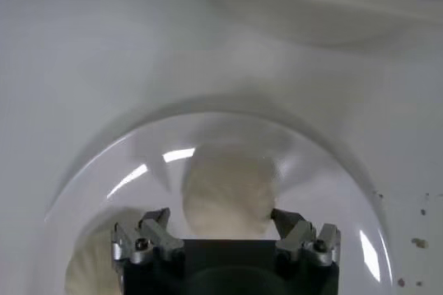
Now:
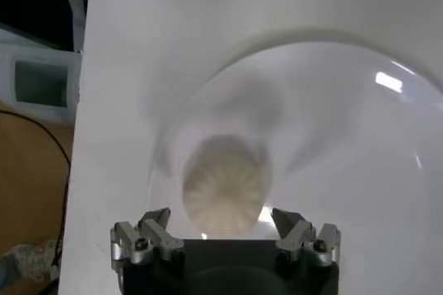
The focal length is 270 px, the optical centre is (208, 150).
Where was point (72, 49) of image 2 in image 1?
hidden
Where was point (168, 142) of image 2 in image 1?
[53, 219]
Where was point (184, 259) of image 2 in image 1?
on the gripper
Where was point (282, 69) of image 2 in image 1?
[180, 139]
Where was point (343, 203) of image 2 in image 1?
hidden
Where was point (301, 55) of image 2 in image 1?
[199, 126]
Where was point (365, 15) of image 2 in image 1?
[271, 81]
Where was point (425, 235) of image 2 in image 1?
out of view
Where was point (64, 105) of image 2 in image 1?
hidden
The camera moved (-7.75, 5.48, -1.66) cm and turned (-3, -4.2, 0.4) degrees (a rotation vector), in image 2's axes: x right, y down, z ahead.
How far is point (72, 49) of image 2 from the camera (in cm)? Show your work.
Match in image 1: hidden, so can't triangulate
Estimated depth: about 78.4 cm
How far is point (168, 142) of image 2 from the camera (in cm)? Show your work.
Match in image 1: (53, 219)
Lens distortion: small
Without the rotation = (53, 219) rotated by (3, 4.2, -0.4) degrees = (80, 203)
Parallax in x = 80 - 168 = -88 px
Pixels from centre = 80 - 208 = -128 px
Depth = (focal length * move right - pixels from centre * move ahead) / parallax = (270 * (-7.75) - (-128) * (-1.66)) / (-88) = (-2092.5 - 212.48) / (-88) = -2304.98 / (-88) = 26.2 cm
